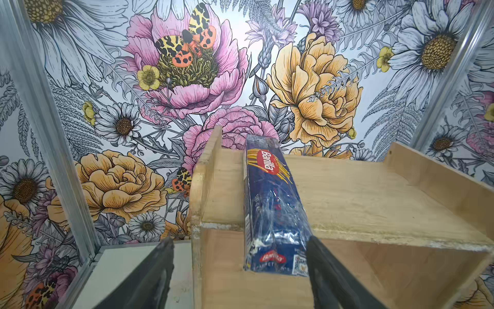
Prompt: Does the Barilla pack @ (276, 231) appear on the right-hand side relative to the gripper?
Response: Yes

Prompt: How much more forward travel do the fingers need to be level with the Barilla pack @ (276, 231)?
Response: 4.6 cm

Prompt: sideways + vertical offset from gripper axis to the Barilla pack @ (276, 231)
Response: Right by 3.4 cm; down by 4.3 cm

